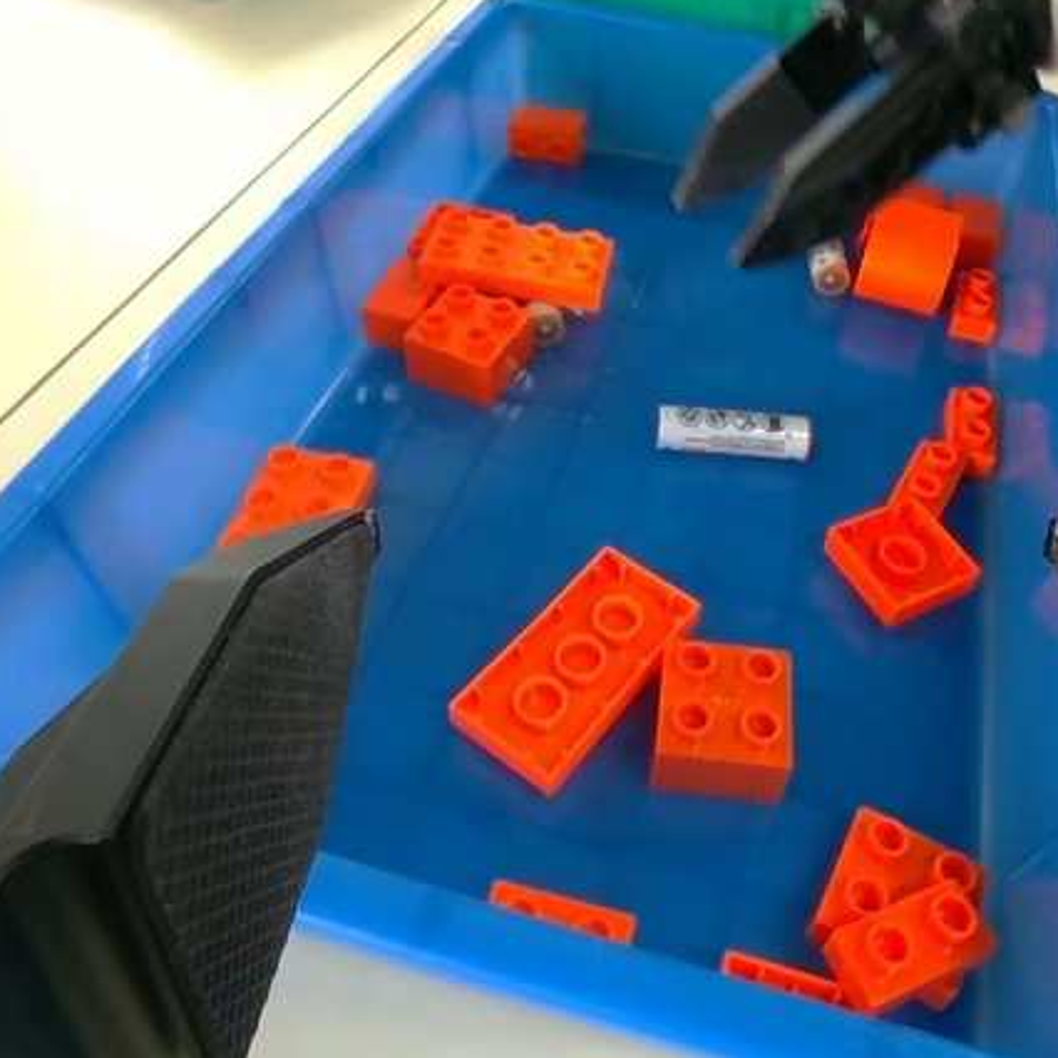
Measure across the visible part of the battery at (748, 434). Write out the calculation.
Physical size ~ 4.5 cm
Edges: (659, 427), (810, 439)
Size in the image = sqrt((810 - 659)**2 + (439 - 427)**2) = 151 px
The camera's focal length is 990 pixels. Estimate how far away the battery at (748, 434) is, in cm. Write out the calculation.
Distance from the camera = focal length * physical size / size in the image = 990 * 4.5 / 151 = 29.5 cm
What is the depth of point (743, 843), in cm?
22.0
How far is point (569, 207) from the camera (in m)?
0.39
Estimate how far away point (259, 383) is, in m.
0.27
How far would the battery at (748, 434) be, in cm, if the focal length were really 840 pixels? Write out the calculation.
Distance from the camera = focal length * physical size / size in the image = 840 * 4.5 / 151 = 25.0 cm
